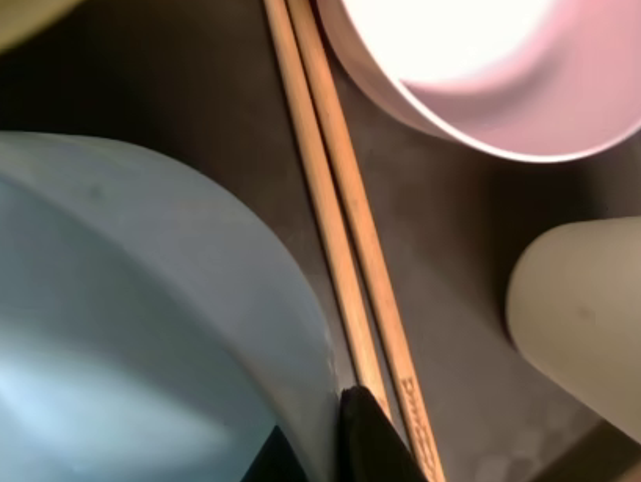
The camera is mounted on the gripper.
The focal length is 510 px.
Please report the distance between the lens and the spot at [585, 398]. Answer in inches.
6 in
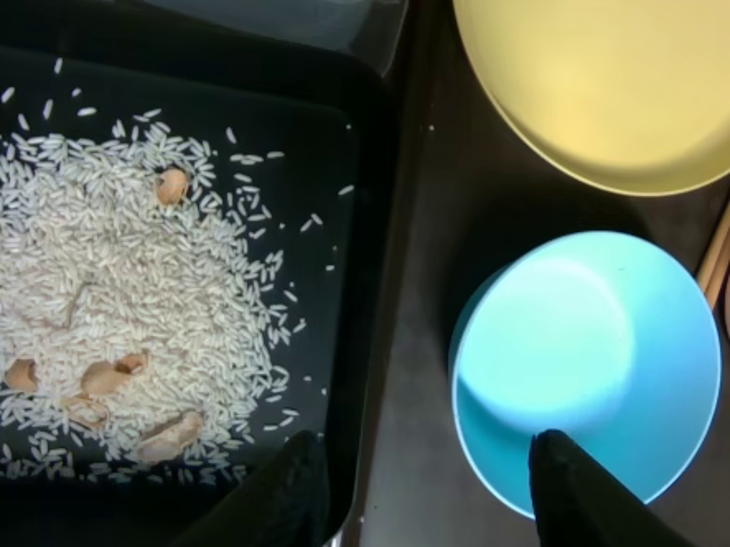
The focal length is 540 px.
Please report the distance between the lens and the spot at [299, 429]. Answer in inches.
9 in
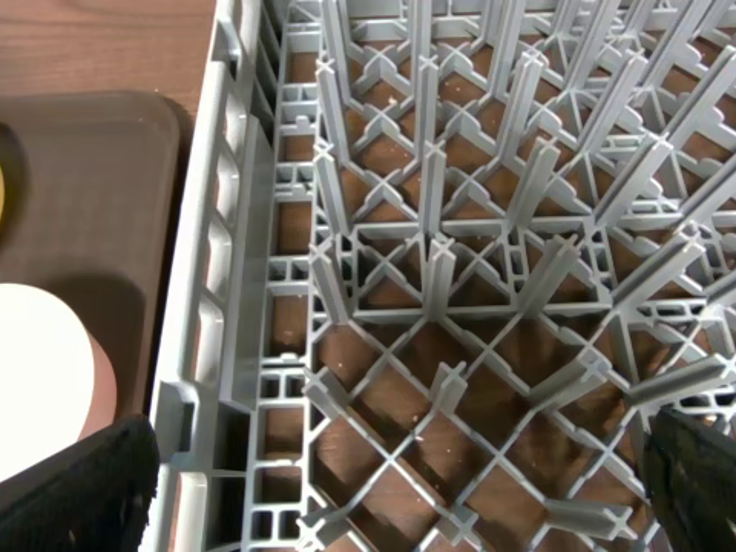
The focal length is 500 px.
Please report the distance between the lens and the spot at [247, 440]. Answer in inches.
10 in
